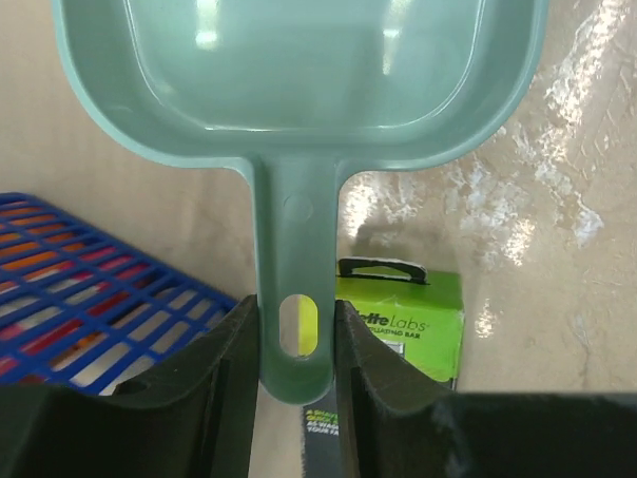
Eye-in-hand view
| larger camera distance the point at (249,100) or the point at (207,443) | the point at (249,100) |
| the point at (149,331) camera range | 9.9 in |
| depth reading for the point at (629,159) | 8.9 in |
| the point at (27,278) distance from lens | 9.8 in |
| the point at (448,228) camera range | 10.4 in |
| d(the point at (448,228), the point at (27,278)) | 10.4 in |
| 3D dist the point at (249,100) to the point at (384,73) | 1.9 in |
